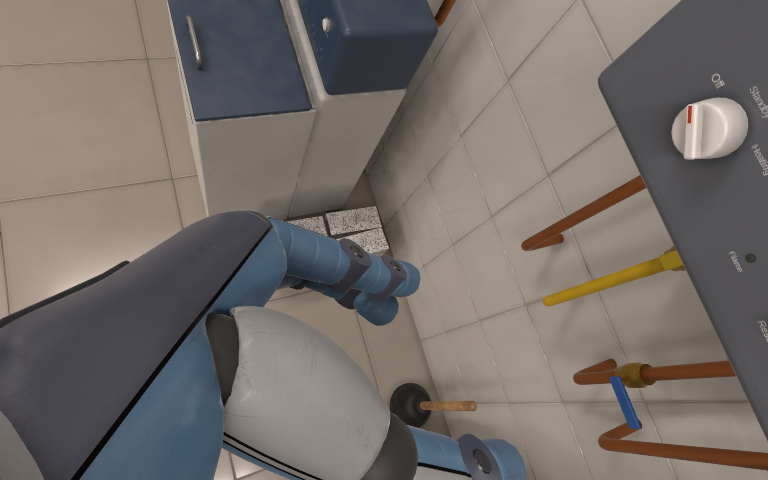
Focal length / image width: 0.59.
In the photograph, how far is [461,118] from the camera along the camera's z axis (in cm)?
104.6

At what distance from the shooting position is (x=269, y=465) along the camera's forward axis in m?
0.08

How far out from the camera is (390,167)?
1.46m

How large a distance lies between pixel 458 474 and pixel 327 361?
0.140ft

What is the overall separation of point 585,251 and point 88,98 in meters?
1.51

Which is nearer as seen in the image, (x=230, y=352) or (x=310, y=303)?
(x=230, y=352)

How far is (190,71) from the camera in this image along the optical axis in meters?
0.89

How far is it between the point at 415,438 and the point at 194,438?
0.05 m

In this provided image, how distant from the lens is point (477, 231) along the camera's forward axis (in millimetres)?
1078

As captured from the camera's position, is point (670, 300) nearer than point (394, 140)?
Yes

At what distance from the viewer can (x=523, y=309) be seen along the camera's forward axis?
976mm

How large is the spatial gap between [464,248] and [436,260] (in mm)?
164

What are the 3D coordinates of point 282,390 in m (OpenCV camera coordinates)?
(-0.017, 0.025, 0.076)

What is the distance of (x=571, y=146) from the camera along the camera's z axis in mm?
769

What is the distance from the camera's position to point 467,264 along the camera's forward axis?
114.8cm

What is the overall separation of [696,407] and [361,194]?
1176mm

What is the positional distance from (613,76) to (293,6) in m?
0.83

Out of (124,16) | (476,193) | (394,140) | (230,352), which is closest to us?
(230,352)

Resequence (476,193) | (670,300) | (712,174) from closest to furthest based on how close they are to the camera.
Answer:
(712,174)
(670,300)
(476,193)

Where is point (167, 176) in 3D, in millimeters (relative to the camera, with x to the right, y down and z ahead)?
(-681, -200, 1447)

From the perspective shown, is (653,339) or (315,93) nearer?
(653,339)

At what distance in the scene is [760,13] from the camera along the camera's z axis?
0.820 feet

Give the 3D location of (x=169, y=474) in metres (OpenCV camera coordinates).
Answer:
(-0.028, 0.030, 0.060)
